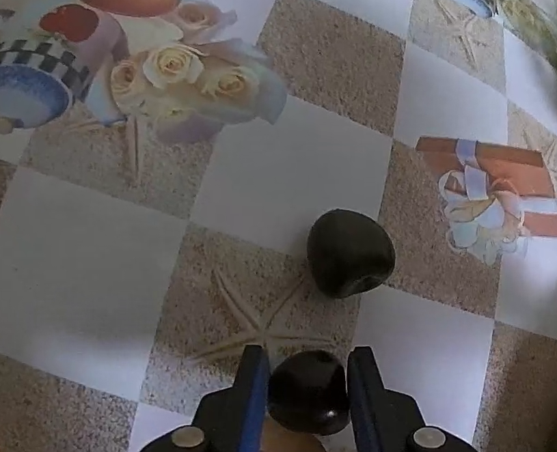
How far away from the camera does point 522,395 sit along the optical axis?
160 mm

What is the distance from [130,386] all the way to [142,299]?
0.094 feet

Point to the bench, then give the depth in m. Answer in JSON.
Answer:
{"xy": [76, 259], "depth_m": 0.127}

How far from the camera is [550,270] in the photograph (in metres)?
0.18

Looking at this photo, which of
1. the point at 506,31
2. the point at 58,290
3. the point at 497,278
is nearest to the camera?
the point at 58,290

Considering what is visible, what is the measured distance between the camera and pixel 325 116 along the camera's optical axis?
0.541ft

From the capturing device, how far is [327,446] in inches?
5.23

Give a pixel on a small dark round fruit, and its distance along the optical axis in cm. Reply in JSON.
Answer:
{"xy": [309, 394], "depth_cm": 11.9}

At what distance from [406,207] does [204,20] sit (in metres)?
0.12

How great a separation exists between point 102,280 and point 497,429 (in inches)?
6.81

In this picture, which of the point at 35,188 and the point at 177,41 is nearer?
the point at 35,188

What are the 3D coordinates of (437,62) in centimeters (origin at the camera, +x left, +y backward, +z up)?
(-8.0, -19.2, 8.5)

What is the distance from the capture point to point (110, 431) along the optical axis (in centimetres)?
11.6

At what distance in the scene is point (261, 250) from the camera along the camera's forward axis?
14.5 centimetres

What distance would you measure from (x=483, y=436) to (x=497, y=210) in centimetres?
10.5

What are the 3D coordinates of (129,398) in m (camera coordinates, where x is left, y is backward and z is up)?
(0.048, -0.120, -0.054)

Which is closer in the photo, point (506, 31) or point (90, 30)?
point (90, 30)

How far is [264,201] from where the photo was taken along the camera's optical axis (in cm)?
14.9

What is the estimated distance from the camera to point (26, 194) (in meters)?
0.13
